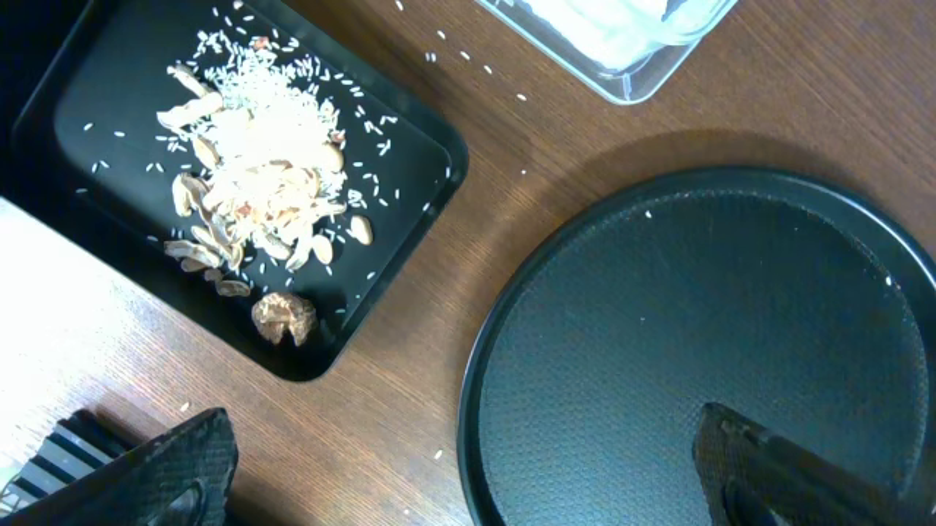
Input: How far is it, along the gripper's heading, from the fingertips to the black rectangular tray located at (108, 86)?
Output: Around 25.5 centimeters forward.
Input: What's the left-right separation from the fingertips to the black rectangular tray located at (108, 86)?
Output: Approximately 23.5 centimeters to the left.
